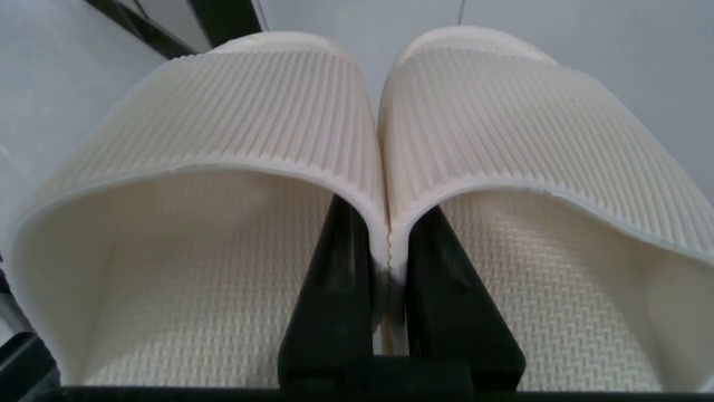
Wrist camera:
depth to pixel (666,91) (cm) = 36.0
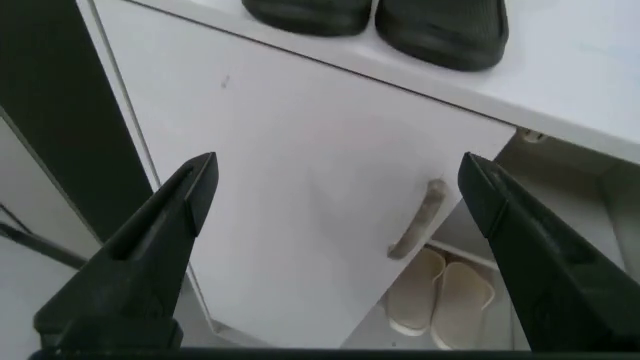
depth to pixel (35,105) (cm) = 42.9
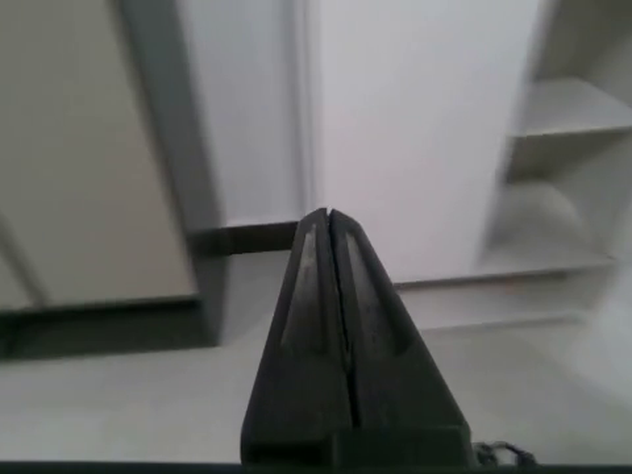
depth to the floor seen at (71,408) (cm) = 65.9
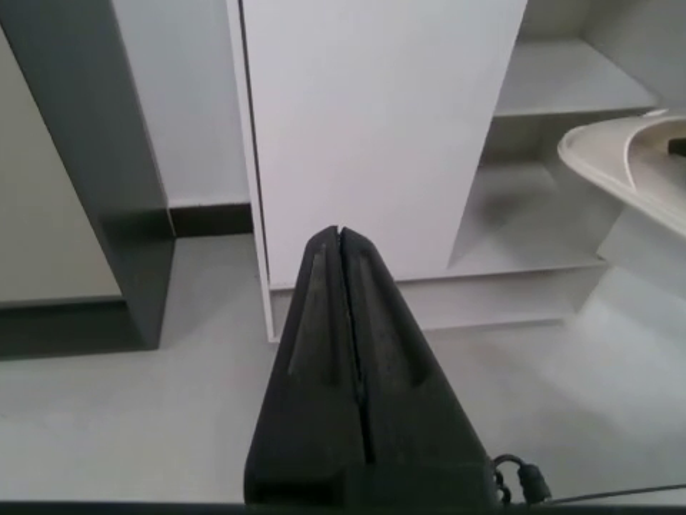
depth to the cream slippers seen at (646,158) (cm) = 38.3
